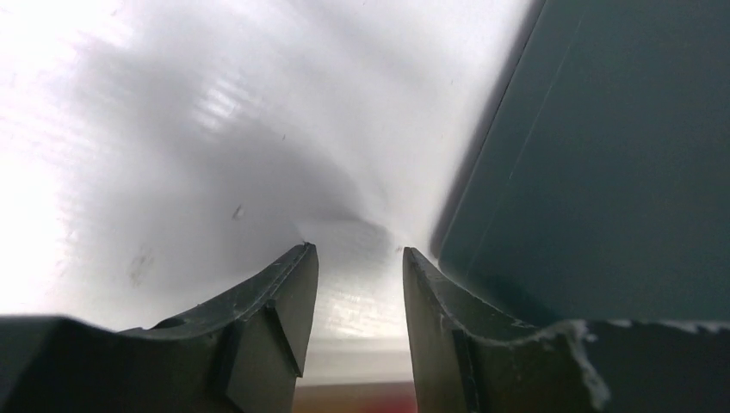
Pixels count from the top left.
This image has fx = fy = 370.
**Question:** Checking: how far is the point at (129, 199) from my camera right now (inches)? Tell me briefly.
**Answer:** The point at (129, 199) is at a depth of 4.7 in.

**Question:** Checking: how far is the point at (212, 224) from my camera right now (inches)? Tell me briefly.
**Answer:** The point at (212, 224) is at a depth of 5.3 in.

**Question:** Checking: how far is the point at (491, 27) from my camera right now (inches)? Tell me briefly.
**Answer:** The point at (491, 27) is at a depth of 6.5 in.

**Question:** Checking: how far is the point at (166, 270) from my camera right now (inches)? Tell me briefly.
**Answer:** The point at (166, 270) is at a depth of 5.2 in.

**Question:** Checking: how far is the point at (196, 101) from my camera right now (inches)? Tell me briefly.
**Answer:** The point at (196, 101) is at a depth of 4.8 in.

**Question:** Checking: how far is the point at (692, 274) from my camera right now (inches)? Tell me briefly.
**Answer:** The point at (692, 274) is at a depth of 3.7 in.

